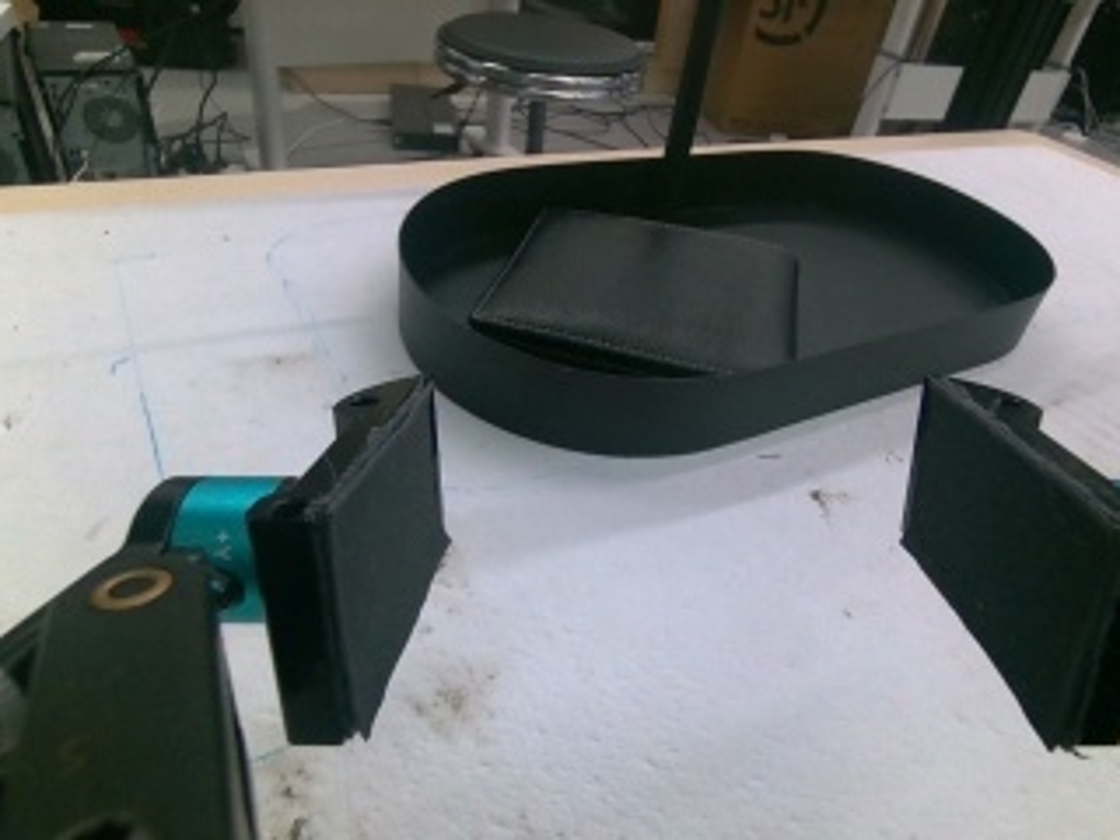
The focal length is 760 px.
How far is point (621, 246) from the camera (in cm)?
31.0
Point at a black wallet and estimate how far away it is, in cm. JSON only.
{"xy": [628, 295], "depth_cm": 28.2}
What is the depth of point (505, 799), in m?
0.15
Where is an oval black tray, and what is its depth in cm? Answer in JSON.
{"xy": [925, 274], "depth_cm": 37.8}
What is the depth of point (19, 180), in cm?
114.2
